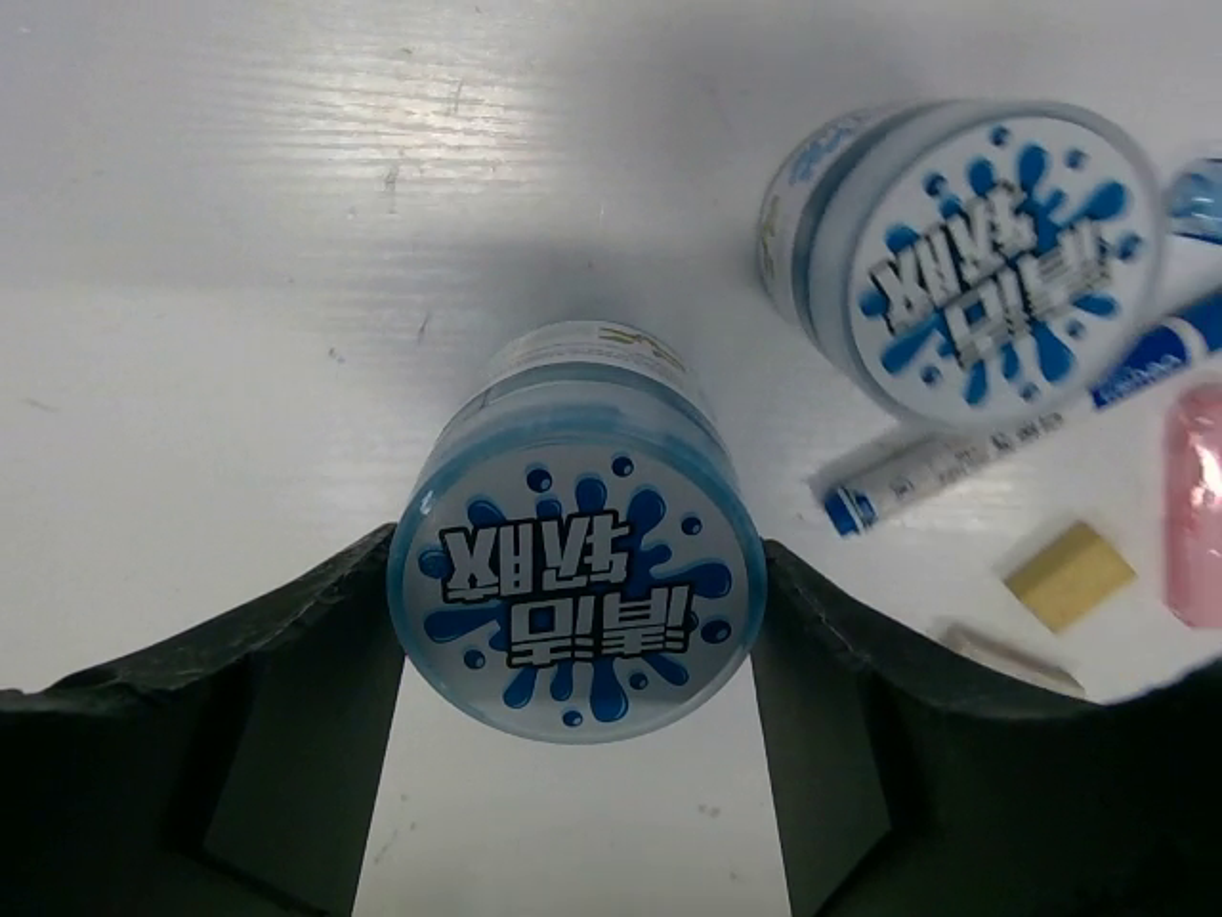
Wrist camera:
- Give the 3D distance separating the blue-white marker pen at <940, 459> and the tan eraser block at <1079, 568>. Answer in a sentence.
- The segment joining the blue-white marker pen at <940, 459> and the tan eraser block at <1079, 568> has a length of 67 millimeters.
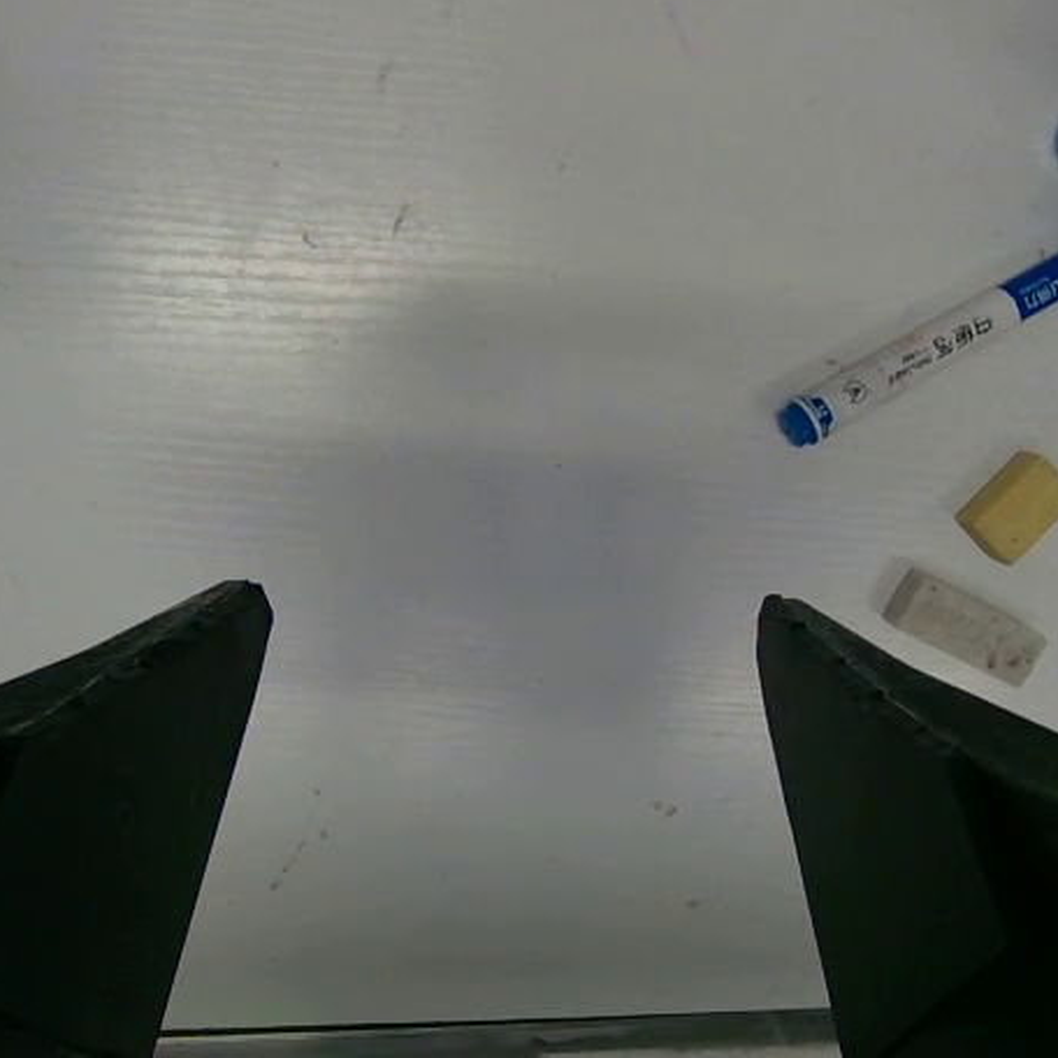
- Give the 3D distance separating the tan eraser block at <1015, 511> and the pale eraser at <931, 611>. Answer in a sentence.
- The segment joining the tan eraser block at <1015, 511> and the pale eraser at <931, 611> has a length of 42 millimeters.
